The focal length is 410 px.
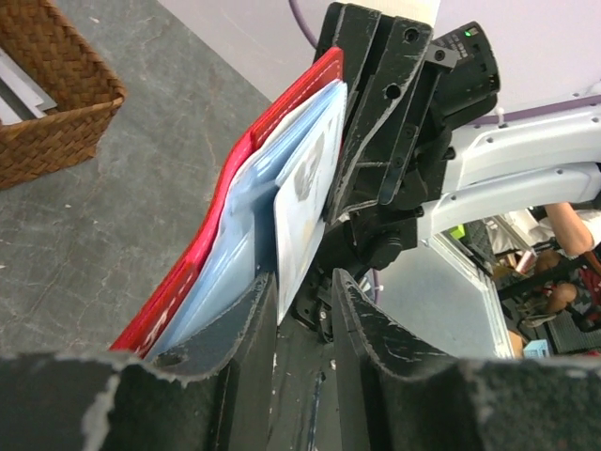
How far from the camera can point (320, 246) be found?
48.8cm

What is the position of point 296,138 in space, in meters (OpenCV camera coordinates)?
(-0.001, -0.028, 0.131)

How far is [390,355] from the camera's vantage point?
0.234 ft

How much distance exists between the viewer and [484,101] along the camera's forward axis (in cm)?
30.7

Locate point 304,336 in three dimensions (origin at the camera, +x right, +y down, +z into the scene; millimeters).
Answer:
(5, 121, 442)

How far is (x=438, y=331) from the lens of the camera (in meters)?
0.654

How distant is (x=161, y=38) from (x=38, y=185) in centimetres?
31.3

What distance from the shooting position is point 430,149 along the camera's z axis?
0.333 meters

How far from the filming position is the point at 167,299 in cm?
11.0

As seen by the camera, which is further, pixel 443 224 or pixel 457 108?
pixel 443 224

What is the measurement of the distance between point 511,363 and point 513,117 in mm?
384

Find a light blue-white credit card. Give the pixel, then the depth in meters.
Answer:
(308, 197), 0.146 meters

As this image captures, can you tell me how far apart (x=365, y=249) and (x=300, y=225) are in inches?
12.05

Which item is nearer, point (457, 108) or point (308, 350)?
point (457, 108)

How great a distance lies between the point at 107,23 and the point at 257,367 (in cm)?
53.0

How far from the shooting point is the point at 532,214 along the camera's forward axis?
133.5 centimetres

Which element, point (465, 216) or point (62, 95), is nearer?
point (62, 95)

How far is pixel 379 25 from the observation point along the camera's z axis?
21.6 centimetres

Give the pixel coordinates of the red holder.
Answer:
(191, 258)
